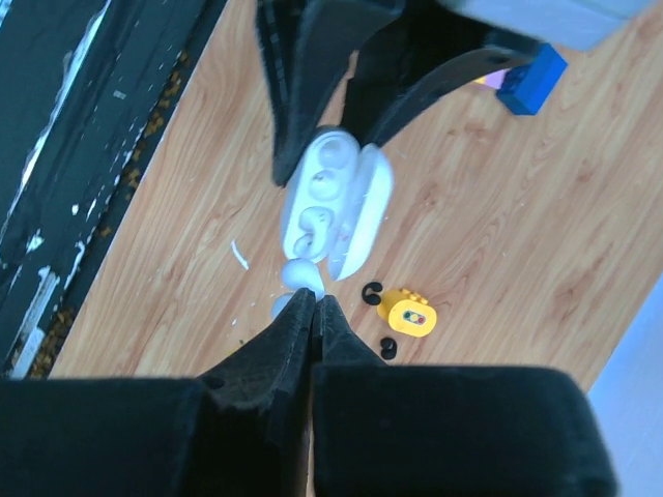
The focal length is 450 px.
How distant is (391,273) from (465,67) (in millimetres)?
370

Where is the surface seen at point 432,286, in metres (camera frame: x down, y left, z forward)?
(0.045, -0.121, 0.531)

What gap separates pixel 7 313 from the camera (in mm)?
387

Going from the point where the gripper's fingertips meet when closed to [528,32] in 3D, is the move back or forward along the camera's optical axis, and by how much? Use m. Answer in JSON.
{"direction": "back", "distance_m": 0.061}

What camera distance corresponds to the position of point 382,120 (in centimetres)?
18.0

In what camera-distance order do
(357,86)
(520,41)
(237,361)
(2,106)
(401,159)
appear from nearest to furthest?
(237,361)
(520,41)
(357,86)
(2,106)
(401,159)

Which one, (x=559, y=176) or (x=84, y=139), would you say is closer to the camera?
(x=84, y=139)

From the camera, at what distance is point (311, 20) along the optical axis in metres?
0.123

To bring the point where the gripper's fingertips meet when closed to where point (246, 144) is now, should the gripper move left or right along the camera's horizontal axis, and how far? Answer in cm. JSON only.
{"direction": "left", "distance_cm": 7.4}

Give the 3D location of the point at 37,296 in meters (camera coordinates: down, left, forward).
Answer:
(0.043, 0.260, 0.392)

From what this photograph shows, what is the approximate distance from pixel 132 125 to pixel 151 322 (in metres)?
0.185

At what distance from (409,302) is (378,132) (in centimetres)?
32.6

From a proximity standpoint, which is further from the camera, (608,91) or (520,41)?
(608,91)

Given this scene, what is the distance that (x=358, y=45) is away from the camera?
0.444ft

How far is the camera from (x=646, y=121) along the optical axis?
1.868 feet

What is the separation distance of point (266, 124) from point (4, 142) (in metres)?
0.211

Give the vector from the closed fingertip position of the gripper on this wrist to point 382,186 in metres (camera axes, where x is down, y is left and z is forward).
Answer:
(-0.043, -0.027, 0.040)

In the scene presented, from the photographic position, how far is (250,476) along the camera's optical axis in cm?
5.7

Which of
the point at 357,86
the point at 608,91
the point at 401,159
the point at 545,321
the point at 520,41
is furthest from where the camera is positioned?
the point at 545,321

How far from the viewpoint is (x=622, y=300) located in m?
0.654

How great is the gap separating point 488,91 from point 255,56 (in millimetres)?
254

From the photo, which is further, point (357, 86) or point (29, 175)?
point (29, 175)

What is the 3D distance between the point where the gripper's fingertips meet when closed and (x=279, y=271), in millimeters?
315

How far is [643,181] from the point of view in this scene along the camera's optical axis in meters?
0.599

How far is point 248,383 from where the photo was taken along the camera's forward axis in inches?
2.93

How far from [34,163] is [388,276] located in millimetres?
355

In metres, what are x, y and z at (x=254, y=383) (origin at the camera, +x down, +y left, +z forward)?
(0.022, 0.013, 0.074)
